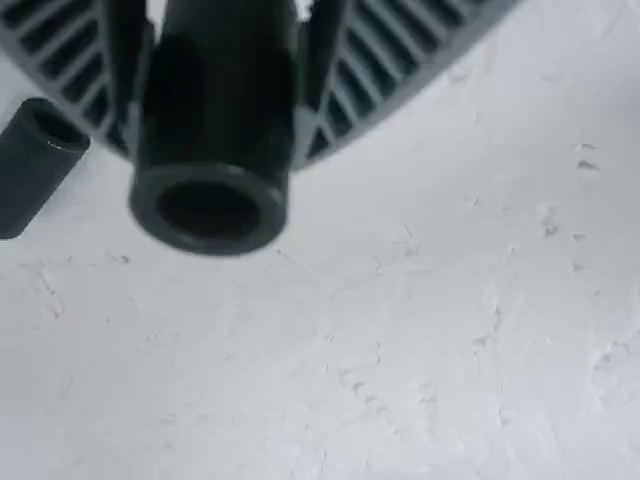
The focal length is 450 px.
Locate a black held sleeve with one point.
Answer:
(211, 160)

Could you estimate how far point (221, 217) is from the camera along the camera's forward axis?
0.222ft
